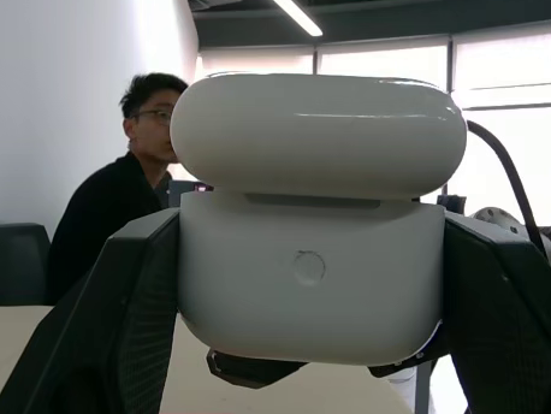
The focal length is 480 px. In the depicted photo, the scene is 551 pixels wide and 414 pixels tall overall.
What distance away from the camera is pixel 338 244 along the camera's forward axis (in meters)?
0.086

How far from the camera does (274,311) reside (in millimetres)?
87

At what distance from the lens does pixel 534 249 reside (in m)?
0.074

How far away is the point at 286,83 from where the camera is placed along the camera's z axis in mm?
82

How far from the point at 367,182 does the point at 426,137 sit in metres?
0.012

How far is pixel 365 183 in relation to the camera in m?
0.081

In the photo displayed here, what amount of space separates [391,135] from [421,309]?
0.032 m

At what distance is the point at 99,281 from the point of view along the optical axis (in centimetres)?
6.9

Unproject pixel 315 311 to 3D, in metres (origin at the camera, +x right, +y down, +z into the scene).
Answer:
(0.007, 0.019, 0.086)

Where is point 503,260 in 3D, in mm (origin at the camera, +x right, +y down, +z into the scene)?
(34, 8, 72)

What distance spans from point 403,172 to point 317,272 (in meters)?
0.024

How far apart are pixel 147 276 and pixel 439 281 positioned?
0.053 m

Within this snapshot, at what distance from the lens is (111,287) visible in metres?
0.067

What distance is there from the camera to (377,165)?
79 mm

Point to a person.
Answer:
[123, 200]
